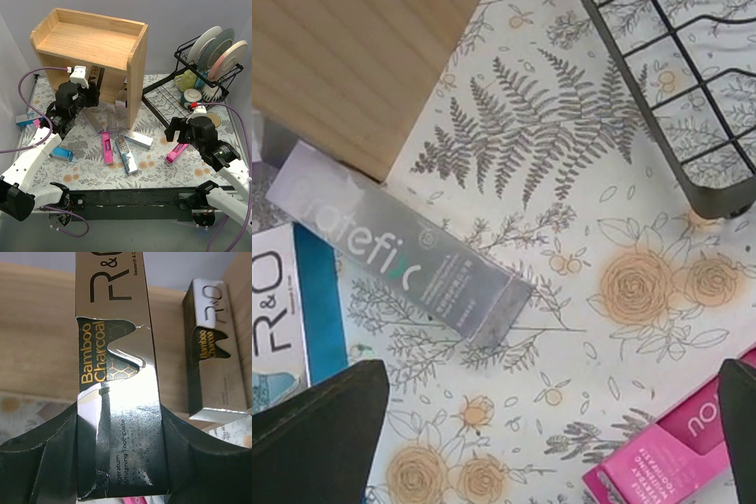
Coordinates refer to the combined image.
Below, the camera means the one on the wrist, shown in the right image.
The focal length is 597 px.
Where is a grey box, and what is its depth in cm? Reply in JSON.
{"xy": [405, 255], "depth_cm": 33.1}
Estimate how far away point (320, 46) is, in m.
0.293
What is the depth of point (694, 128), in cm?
33.6
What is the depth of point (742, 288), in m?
0.318
